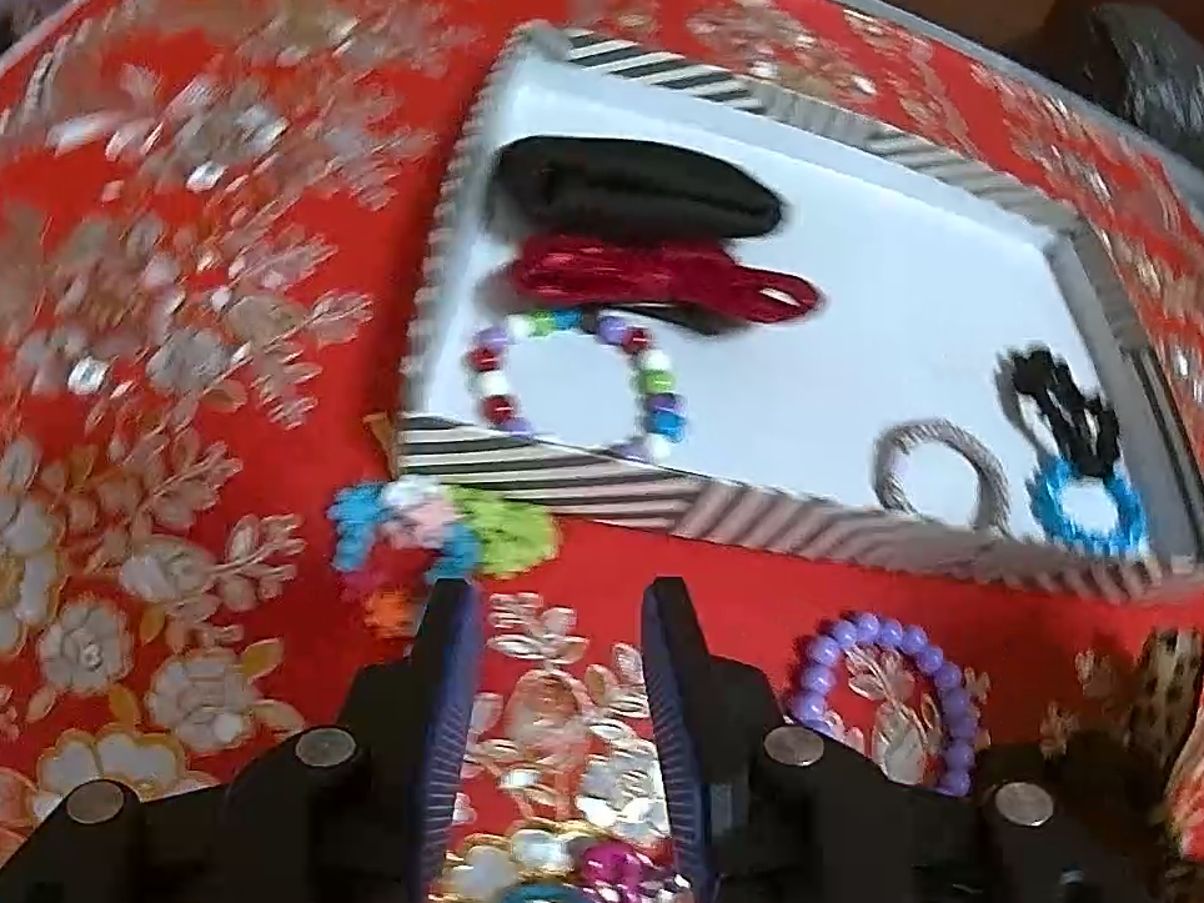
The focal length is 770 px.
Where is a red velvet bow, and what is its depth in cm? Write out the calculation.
Location: (560, 266)
Edges: (514, 263), (817, 289)
Span in the image = sqrt((817 - 514)**2 + (289 - 263)**2) = 304 px
Physical span ~ 10.8 cm
Distance from the camera = focal length * physical span / span in the image = 770 * 10.8 / 304 = 27.4 cm
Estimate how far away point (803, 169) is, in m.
0.360
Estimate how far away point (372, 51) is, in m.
0.352
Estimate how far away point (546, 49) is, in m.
0.333
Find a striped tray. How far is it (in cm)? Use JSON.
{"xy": [671, 498], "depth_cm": 20.7}
